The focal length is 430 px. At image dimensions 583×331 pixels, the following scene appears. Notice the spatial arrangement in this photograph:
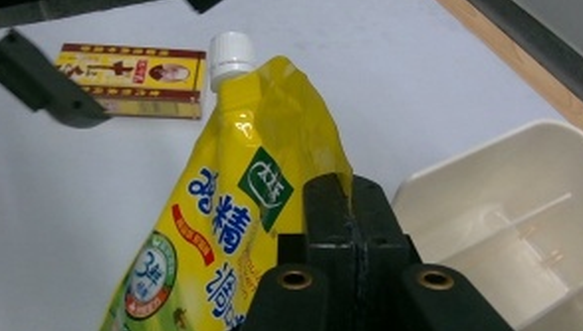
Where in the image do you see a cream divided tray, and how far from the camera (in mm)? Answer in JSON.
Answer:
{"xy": [536, 213], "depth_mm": 250}

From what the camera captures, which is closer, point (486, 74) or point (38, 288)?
point (38, 288)

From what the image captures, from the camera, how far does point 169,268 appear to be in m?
0.192

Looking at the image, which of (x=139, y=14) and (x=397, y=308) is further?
(x=139, y=14)

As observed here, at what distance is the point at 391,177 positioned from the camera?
33.8 cm

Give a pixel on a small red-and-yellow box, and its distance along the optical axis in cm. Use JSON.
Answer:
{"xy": [133, 80], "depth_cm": 35.0}

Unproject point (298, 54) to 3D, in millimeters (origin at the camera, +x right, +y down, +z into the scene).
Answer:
(7, -106, 418)

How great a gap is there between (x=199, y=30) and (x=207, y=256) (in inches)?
12.08

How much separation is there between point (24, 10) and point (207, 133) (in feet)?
4.948

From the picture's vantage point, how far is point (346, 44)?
0.431m

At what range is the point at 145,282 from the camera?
201 millimetres

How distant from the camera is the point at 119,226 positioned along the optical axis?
29.9 centimetres

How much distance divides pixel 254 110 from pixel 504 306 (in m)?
0.222

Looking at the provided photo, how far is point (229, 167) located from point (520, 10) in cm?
159.5

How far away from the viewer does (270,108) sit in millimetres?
161

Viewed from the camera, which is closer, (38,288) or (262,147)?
(262,147)

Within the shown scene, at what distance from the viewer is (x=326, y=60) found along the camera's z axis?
41.6cm

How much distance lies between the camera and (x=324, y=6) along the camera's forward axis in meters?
0.466

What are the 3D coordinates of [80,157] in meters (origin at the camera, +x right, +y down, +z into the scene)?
(-0.161, -0.006, 0.330)
